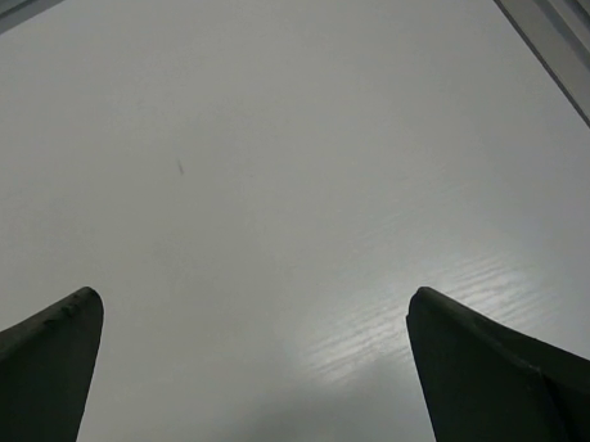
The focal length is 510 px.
I need to know if the surface at 280,125 is closer than 30 inches to the camera. Answer yes or no.
yes
Which one's nearer, the surface at 40,91 or the surface at 374,262? Answer in a sentence.
Measured from the camera, the closer of the surface at 40,91 and the surface at 374,262 is the surface at 374,262.
Check: the surface at 298,370 nearer than 30 inches to camera? Answer yes or no.
yes
camera to the surface at 370,53 distance pls
Answer in a sentence.
The image puts the surface at 370,53 at a depth of 15.6 inches.
Can you tell how far the surface at 148,301 is from the camera? Answer in a sentence.
Along the camera's viewing axis, the surface at 148,301 is 14.3 inches out.
Taking depth into account, what's the distance between the surface at 298,370 and the surface at 40,91? Answer in a sentence.
Measured in 3D, the distance from the surface at 298,370 to the surface at 40,91 is 12.9 inches.
I need the actual distance from the surface at 148,301 to the surface at 280,125, not the on-screen one. Answer in a sentence.
In the real scene, the surface at 148,301 and the surface at 280,125 are separated by 6.5 inches, point to point.
What's the 3D distance the surface at 374,262 to the surface at 370,53? Answer in a sentence.
Between the surface at 374,262 and the surface at 370,53, the distance is 6.5 inches.
